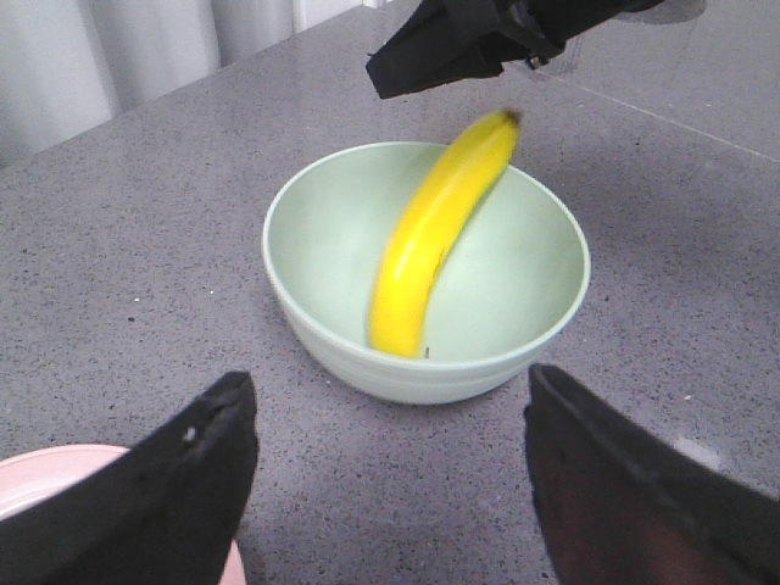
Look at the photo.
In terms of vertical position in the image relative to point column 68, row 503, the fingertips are further up.
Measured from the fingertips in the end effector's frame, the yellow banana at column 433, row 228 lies 31 mm right, 36 mm down and 262 mm forward.
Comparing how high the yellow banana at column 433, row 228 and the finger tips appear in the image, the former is higher.
